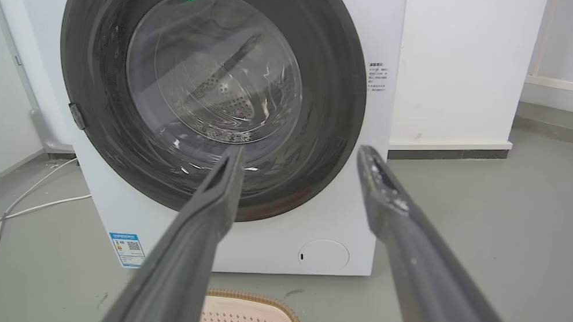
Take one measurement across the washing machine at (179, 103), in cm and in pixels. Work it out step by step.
True size ≈ 59.0 cm
Endpoints: (58, 103), (392, 103)
Apparent size = 392 − 58 = 334 px
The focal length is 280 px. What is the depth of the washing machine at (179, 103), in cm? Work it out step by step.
Distance = focal length × true size / apparent size = 280 × 59.0 / 334 = 49.5 cm
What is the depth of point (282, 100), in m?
0.501
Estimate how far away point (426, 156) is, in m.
1.179
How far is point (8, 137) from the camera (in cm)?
110.2
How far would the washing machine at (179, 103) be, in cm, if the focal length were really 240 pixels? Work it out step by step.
Distance = focal length × true size / apparent size = 240 × 59.0 / 334 = 42.4 cm
